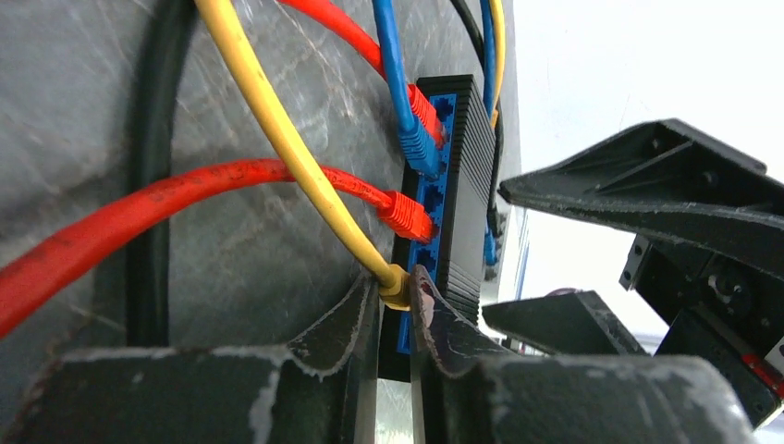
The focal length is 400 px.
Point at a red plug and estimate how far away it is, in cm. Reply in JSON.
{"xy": [407, 217], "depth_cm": 15.2}
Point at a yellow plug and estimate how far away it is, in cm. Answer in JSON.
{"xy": [396, 296], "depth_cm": 13.8}
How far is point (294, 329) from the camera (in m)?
0.115
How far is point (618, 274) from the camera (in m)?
0.691
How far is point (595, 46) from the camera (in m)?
0.505
